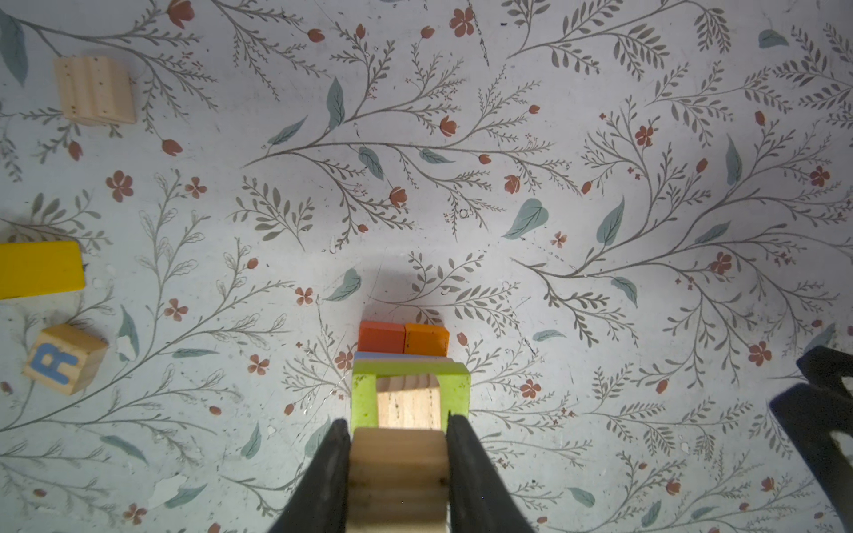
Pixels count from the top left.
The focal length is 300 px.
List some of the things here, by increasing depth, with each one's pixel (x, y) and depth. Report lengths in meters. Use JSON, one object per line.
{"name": "green block", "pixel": [453, 378], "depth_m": 0.151}
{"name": "orange block", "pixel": [374, 336], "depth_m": 0.191}
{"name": "orange block", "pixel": [420, 340], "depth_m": 0.194}

